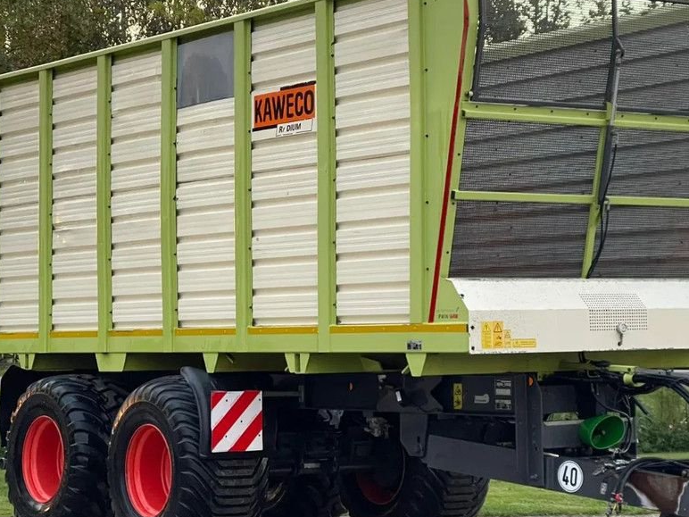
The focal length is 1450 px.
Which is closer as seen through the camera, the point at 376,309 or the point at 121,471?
the point at 376,309

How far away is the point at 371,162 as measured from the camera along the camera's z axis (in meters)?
7.96

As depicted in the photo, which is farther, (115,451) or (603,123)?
(115,451)

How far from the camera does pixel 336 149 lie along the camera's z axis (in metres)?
8.20

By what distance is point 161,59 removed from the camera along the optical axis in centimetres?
956

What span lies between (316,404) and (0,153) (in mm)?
3454

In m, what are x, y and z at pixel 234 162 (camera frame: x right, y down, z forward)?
(-0.68, -0.59, 8.94)

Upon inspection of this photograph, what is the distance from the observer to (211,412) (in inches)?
353

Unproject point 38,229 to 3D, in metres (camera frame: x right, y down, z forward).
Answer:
(-2.22, -0.21, 10.59)

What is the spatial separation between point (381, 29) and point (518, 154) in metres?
1.04

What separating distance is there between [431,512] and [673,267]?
8.72ft

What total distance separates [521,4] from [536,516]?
5379 millimetres

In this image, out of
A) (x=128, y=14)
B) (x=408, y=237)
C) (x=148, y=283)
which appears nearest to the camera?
(x=408, y=237)

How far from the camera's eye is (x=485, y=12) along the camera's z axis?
7.39m

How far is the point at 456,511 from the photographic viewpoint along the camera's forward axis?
10.1m

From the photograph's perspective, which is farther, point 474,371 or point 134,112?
point 134,112

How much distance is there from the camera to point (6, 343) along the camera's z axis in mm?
10922

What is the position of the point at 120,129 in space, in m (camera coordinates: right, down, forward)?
(-1.52, -0.87, 9.87)

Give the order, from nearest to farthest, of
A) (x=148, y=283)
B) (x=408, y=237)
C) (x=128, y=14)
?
(x=408, y=237) < (x=148, y=283) < (x=128, y=14)

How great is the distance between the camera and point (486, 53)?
24.5 ft

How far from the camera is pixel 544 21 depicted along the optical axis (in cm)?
768

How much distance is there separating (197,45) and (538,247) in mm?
2775

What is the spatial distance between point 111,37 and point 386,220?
41.1 feet
